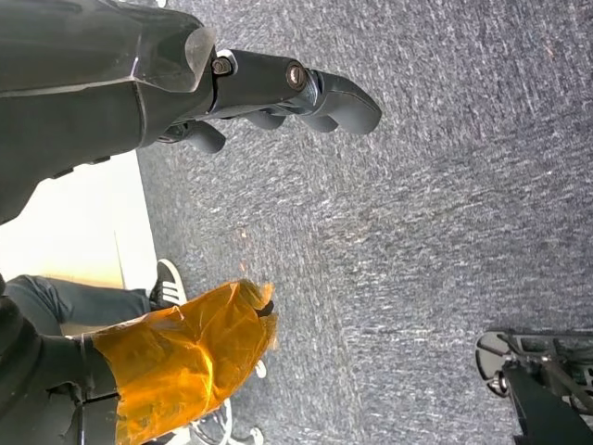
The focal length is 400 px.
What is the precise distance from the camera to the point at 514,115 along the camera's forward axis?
50.5cm

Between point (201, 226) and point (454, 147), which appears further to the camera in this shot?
point (201, 226)

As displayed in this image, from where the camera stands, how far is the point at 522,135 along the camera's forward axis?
1.642 feet

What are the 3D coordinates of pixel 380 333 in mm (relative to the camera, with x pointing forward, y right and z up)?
(680, 139, -185)

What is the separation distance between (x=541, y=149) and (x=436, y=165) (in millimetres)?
128

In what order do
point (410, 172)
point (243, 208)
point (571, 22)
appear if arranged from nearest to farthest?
point (571, 22) → point (410, 172) → point (243, 208)

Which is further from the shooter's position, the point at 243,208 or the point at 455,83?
the point at 243,208

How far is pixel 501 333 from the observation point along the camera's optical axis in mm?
528

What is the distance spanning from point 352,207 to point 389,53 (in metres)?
0.245

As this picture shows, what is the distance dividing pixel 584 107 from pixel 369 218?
0.312 m

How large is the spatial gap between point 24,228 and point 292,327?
2.645ft

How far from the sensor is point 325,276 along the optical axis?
29.68 inches

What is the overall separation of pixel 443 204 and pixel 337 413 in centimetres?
45.2

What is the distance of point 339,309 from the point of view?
0.738 m

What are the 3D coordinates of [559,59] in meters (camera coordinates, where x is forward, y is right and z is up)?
(0.468, 0.293, 0.182)

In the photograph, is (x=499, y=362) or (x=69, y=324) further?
(x=69, y=324)

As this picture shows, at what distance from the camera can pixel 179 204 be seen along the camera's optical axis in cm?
111.1

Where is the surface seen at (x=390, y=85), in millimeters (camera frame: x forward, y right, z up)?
(618, 141, 206)

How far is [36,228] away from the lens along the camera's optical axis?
1.081 m

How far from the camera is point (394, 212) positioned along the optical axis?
63.6 centimetres

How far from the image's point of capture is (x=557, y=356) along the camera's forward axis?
18.58 inches

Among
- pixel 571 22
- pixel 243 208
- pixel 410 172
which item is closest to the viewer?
pixel 571 22

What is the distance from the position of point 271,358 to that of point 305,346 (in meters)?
0.120
